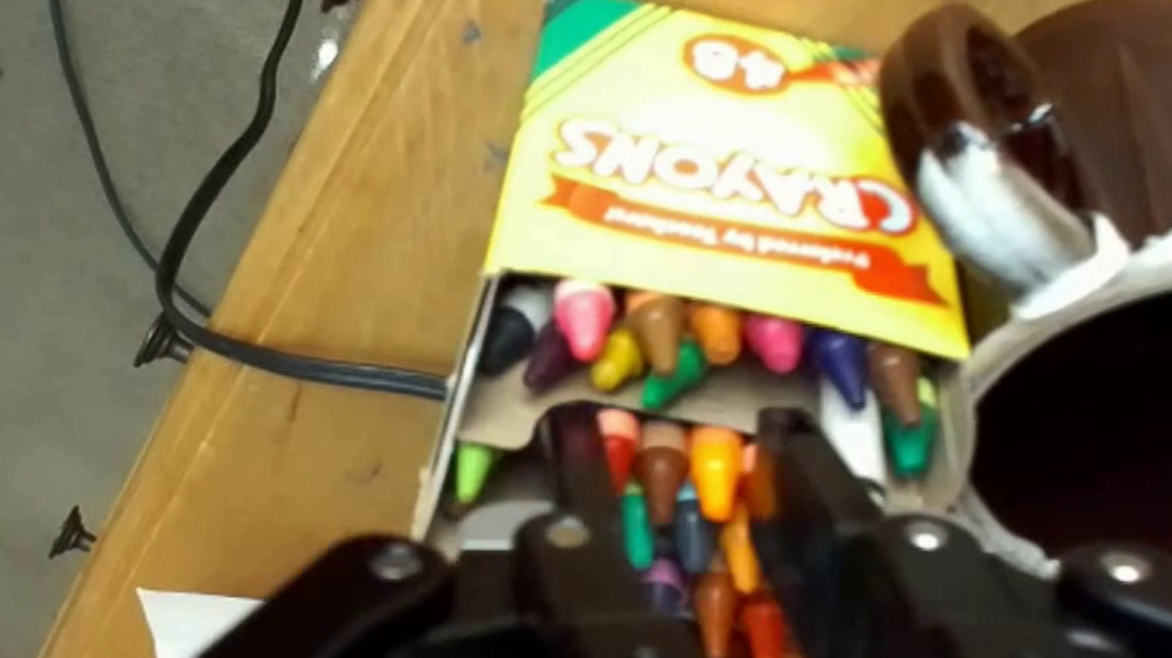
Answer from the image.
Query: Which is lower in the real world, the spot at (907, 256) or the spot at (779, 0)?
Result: spot at (779, 0)
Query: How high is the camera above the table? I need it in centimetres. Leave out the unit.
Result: 22
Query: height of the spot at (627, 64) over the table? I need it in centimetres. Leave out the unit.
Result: 3
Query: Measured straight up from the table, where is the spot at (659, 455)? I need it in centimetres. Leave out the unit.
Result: 11
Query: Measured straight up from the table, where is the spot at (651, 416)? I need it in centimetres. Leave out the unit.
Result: 10
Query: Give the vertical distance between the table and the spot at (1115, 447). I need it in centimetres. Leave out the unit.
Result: 7
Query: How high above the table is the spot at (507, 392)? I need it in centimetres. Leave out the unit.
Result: 10
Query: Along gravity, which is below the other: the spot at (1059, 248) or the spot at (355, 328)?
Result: spot at (355, 328)
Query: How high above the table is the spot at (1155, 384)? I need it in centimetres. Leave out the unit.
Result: 6
